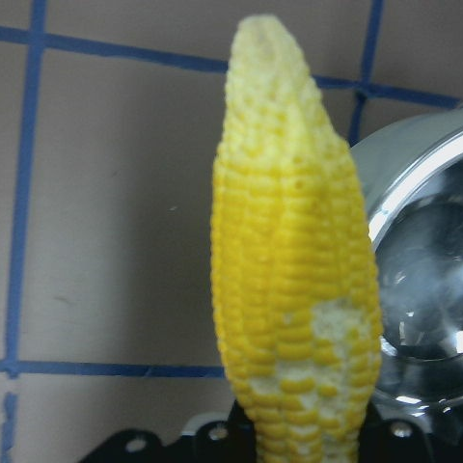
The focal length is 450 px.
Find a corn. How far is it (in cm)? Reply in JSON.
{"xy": [294, 274], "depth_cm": 11.1}
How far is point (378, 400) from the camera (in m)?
0.340
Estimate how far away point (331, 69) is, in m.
0.352
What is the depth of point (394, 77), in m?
0.362
